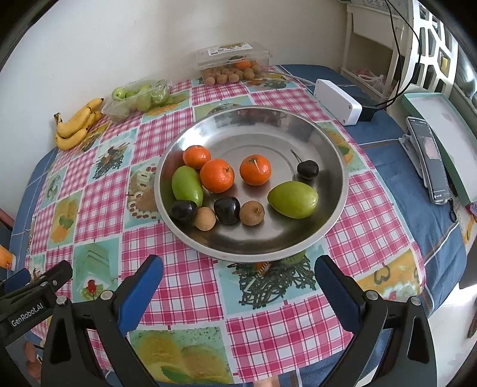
What is wider in real life, the steel bowl near 237,133 or the small brown fruit near 252,211? -> the steel bowl
Imagine the robot picked up the steel bowl near 237,133 and placed it at the small brown fruit near 252,211. Would it have moved the object closer to the camera or farther from the camera? -> closer
Taking the steel bowl near 237,133 as the starting point, is the small brown fruit near 252,211 up or down in the frame? -> down
